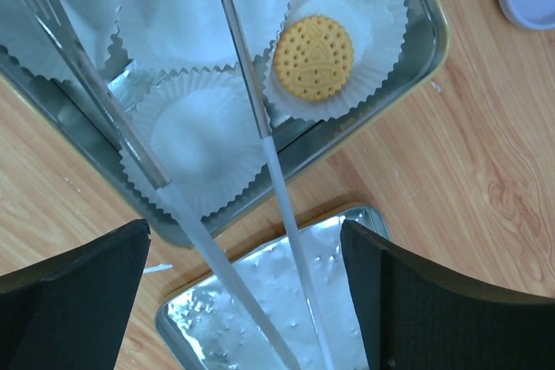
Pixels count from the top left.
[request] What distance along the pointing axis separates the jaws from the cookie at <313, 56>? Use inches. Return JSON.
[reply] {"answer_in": 4.0}
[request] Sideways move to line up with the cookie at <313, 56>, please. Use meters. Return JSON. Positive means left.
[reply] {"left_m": -0.039}
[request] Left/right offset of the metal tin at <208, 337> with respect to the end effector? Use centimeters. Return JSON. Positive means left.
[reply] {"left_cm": 3.3}
